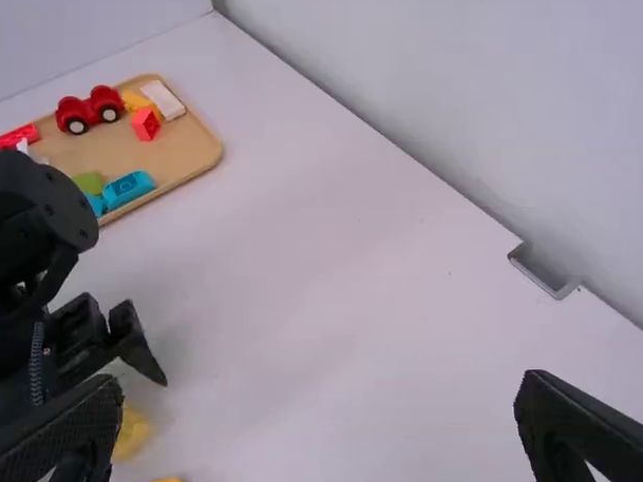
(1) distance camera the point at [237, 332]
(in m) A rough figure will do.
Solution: 0.40 m
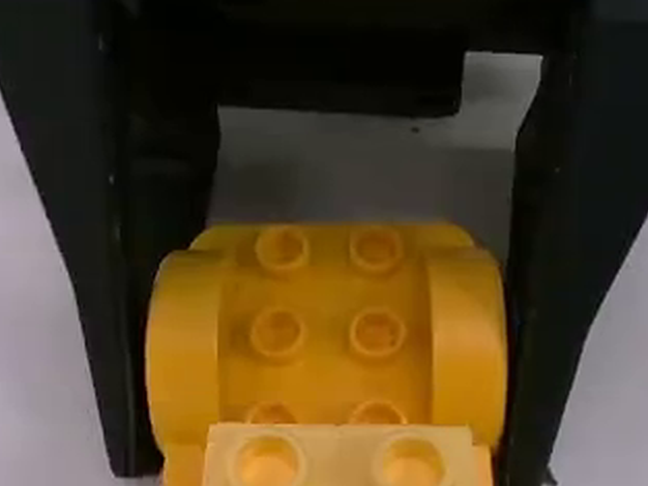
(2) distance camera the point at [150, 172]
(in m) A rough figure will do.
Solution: 0.13 m
